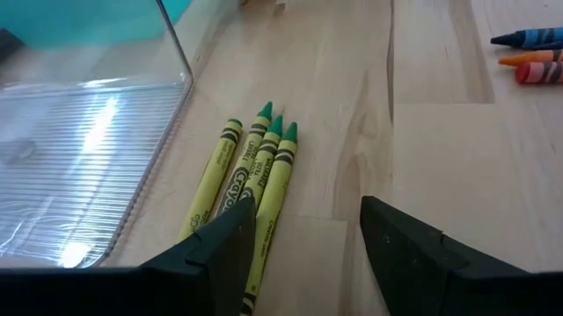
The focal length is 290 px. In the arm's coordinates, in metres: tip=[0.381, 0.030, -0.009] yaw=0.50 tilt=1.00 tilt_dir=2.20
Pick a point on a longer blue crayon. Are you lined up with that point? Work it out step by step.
Longer blue crayon: at (540, 39)
Spot straight below the gripper: (312, 218)
Error right in the picture ≈ 0.115 m
Error up in the picture ≈ 0.076 m
Picture right, in the arm's axes = (cos(yaw), sin(yaw)) = (cos(0.50), sin(0.50)) = (0.878, 0.479)
Picture up, in the arm's axes = (-sin(yaw), cos(yaw)) = (-0.479, 0.878)
Move = error right × picture right + error up × picture up = 0.115 × (0.878, 0.479) + 0.076 × (-0.479, 0.878) = (0.065, 0.122) m
Goal = tip + move = (0.381, 0.030) + (0.065, 0.122) = (0.446, 0.152) m
Distance to move = √(0.065² + 0.122²) = 0.138 m
Lined up (within 0.02 m)? 0.138 ≥ 0.02, so no
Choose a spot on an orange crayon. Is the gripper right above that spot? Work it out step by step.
Orange crayon: at (542, 56)
Spot straight below the gripper: (312, 218)
Error right in the picture ≈ 0.110 m
Error up in the picture ≈ 0.063 m
Picture right, in the arm's axes = (cos(yaw), sin(yaw)) = (cos(0.50), sin(0.50)) = (0.878, 0.479)
Picture up, in the arm's axes = (-sin(yaw), cos(yaw)) = (-0.479, 0.878)
Move = error right × picture right + error up × picture up = 0.110 × (0.878, 0.479) + 0.063 × (-0.479, 0.878) = (0.066, 0.108) m
Goal = tip + move = (0.381, 0.030) + (0.066, 0.108) = (0.447, 0.138) m
Distance to move = √(0.066² + 0.108²) = 0.127 m
Lined up (within 0.02 m)? 0.127 ≥ 0.02, so no
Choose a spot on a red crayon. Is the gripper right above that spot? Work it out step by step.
Red crayon: at (534, 73)
Spot straight below the gripper: (312, 218)
Error right in the picture ≈ 0.103 m
Error up in the picture ≈ 0.054 m
Picture right, in the arm's axes = (cos(yaw), sin(yaw)) = (cos(0.50), sin(0.50)) = (0.878, 0.479)
Picture up, in the arm's axes = (-sin(yaw), cos(yaw)) = (-0.479, 0.878)
Move = error right × picture right + error up × picture up = 0.103 × (0.878, 0.479) + 0.054 × (-0.479, 0.878) = (0.065, 0.097) m
Goal = tip + move = (0.381, 0.030) + (0.065, 0.097) = (0.446, 0.127) m
Distance to move = √(0.065² + 0.097²) = 0.117 m
Lined up (within 0.02 m)? 0.117 ≥ 0.02, so no
